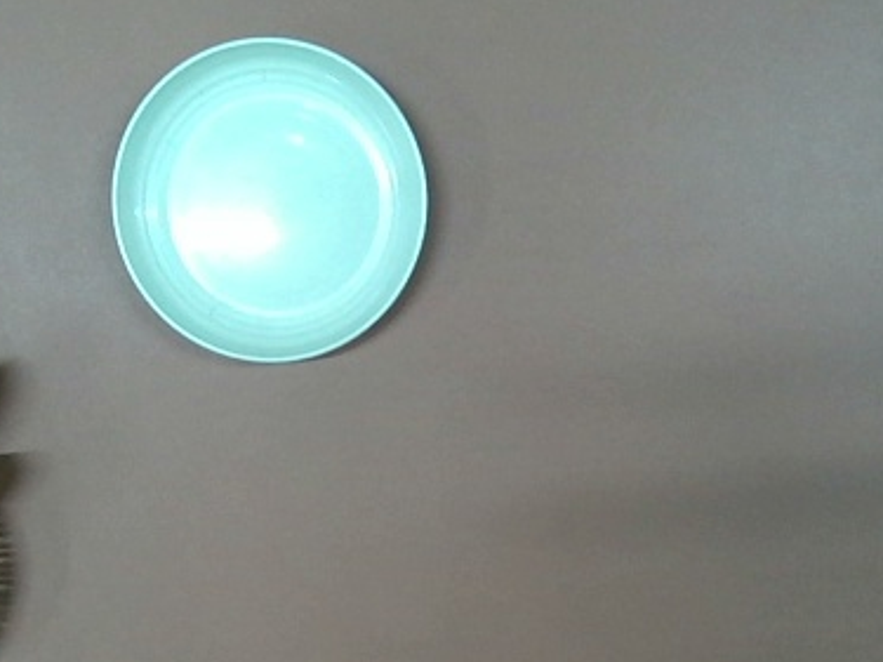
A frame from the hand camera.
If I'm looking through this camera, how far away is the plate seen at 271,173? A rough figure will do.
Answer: 0.59 metres.
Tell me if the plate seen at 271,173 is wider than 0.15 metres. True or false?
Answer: True.
